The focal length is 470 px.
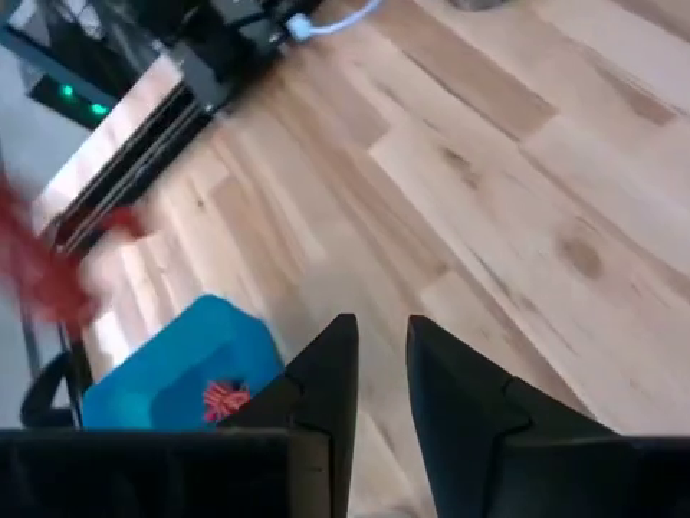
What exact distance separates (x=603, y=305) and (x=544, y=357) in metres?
0.053

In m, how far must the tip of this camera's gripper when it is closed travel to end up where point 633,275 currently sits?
0.273

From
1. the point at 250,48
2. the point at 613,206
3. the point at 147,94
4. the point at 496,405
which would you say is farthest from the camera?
the point at 147,94

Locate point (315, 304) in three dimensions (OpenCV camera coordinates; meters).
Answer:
(-0.027, 0.042, 0.428)

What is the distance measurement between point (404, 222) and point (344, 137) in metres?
0.120

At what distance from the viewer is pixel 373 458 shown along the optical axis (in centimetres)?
36.3

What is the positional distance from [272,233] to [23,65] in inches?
76.20

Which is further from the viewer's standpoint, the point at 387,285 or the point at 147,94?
the point at 147,94

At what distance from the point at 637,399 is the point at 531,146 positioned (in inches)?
7.83

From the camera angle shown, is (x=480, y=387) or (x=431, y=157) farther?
(x=431, y=157)

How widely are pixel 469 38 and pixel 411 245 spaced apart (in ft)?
0.663

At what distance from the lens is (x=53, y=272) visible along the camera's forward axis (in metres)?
0.145

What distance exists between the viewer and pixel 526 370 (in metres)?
0.326

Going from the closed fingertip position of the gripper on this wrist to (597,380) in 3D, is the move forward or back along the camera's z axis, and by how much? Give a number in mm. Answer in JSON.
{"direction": "forward", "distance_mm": 195}

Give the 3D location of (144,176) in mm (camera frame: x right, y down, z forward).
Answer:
(-255, -105, 591)

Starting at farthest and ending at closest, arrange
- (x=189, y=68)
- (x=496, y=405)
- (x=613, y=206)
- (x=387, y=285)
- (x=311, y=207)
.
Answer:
(x=189, y=68), (x=311, y=207), (x=387, y=285), (x=613, y=206), (x=496, y=405)

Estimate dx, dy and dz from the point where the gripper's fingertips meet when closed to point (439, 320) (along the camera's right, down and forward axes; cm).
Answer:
(6.4, 2.8, 25.8)

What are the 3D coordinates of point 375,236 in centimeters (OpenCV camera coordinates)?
(2.8, -2.0, 41.7)

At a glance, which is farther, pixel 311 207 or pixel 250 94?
pixel 250 94

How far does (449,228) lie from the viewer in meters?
0.385

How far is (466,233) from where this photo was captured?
376 mm

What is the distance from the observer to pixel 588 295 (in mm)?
321

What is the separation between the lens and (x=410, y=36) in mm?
462

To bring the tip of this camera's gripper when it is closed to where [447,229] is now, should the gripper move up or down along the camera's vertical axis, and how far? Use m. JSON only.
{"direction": "up", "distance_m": 0.044}

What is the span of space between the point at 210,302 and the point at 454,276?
20.9cm

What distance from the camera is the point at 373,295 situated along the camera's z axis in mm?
402

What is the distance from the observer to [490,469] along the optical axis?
61 mm
